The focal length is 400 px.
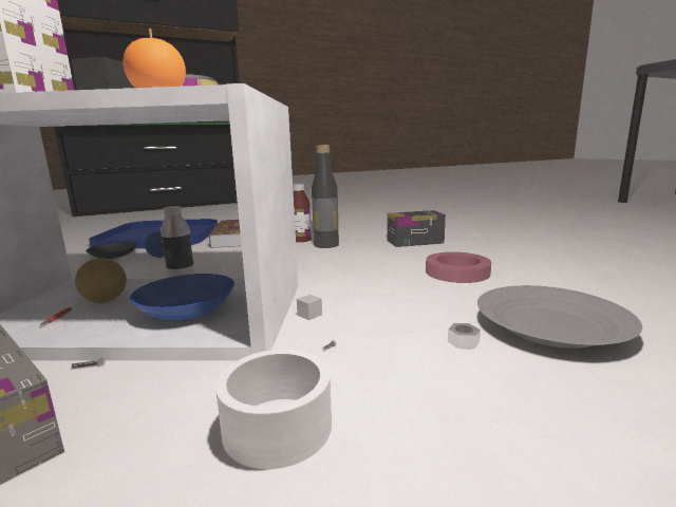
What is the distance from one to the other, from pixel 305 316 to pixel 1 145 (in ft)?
1.614

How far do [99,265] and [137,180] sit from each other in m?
1.094

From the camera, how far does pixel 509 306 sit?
550mm

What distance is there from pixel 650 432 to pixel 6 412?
49.0 cm

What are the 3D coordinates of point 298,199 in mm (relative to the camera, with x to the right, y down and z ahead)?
(-96, -131, 959)

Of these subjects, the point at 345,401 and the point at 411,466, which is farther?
the point at 345,401

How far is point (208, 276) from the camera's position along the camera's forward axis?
0.594m

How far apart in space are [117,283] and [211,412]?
306 millimetres

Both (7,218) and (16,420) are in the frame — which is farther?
(7,218)

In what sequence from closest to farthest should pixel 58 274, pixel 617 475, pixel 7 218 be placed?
pixel 617 475, pixel 7 218, pixel 58 274

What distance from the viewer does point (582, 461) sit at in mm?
294

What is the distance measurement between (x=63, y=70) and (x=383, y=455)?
0.570m

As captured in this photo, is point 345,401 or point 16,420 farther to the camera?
point 345,401

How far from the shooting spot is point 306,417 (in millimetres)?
295

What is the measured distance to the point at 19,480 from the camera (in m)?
0.291

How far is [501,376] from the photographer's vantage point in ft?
1.318

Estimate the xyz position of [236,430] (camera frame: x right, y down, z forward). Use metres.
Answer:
(-0.075, 0.130, 0.293)

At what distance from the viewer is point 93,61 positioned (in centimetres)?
43.7

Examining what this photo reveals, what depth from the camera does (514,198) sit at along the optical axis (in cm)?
162.9

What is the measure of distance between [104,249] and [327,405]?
2.690 feet

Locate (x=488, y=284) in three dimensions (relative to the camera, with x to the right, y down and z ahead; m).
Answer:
(0.250, 0.052, 0.659)

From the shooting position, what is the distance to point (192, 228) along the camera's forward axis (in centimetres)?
117.4

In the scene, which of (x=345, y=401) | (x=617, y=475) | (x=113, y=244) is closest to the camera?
(x=617, y=475)
